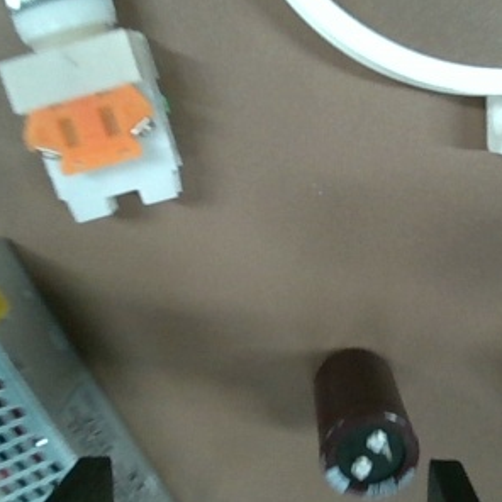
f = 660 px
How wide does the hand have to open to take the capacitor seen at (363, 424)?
2.6cm

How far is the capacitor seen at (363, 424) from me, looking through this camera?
18.5cm

